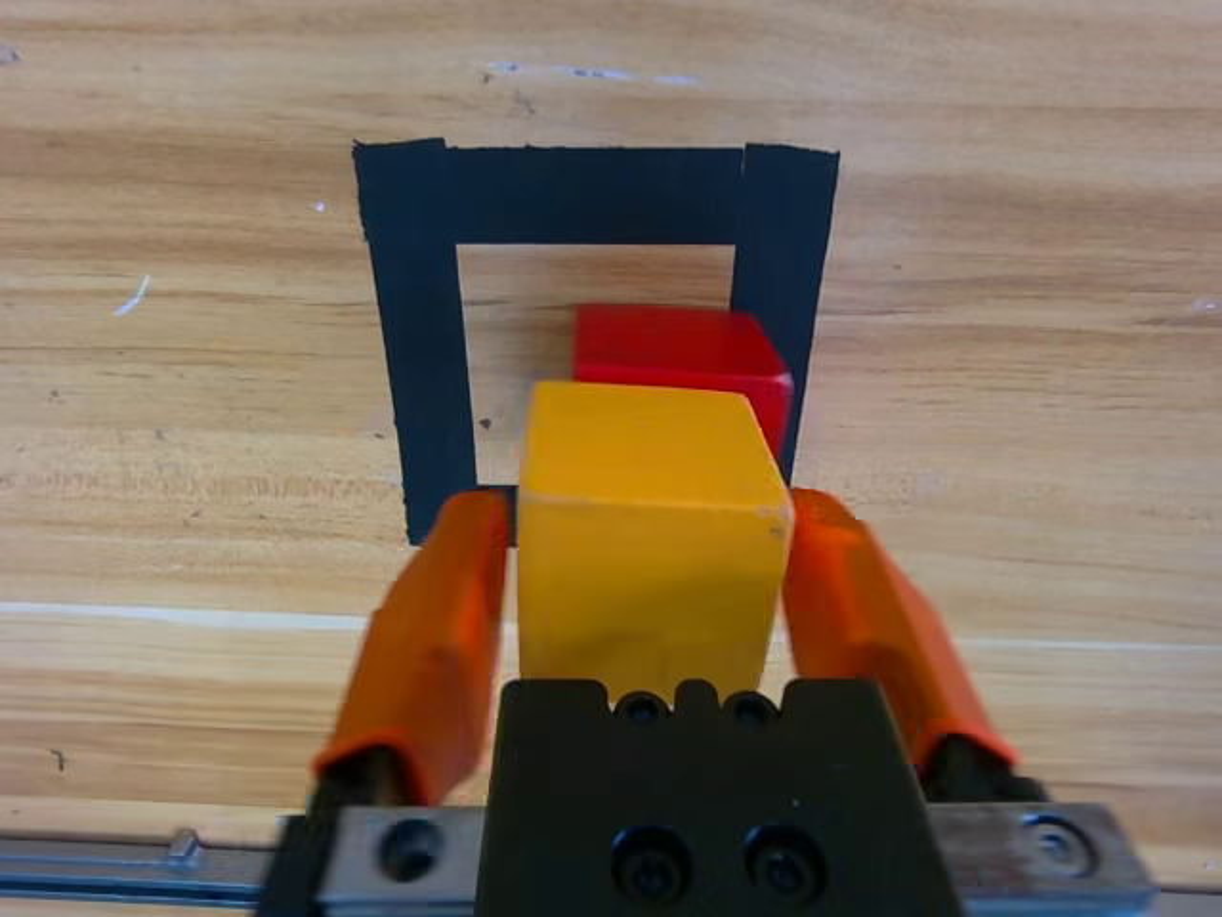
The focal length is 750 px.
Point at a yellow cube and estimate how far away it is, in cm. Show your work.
Pixel: (650, 532)
Edge pixels: (520, 537), (789, 552)
Apparent size = sqrt((789 - 520)**2 + (552 - 537)**2) = 269 px
Physical size ~ 3.9 cm
Distance = focal length * physical size / apparent size = 750 * 3.9 / 269 = 10.9 cm
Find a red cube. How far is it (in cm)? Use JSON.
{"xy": [682, 358], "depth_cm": 14.2}
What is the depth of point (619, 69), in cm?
14.9
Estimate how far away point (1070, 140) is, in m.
0.15
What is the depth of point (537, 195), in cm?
16.1
